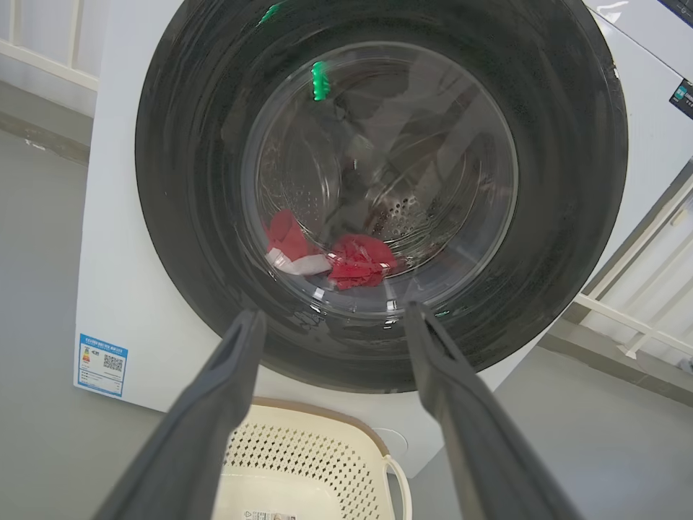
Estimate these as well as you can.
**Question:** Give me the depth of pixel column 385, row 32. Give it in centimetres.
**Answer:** Around 29.9 centimetres.

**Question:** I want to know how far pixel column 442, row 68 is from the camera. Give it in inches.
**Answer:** Around 12.9 inches.

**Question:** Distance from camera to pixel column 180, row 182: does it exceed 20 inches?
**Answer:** No.

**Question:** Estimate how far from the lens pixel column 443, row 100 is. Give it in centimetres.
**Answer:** Around 35.8 centimetres.

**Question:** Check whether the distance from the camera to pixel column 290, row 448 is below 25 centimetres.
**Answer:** No.

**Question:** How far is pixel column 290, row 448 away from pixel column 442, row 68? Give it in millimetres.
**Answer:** Around 533 millimetres.

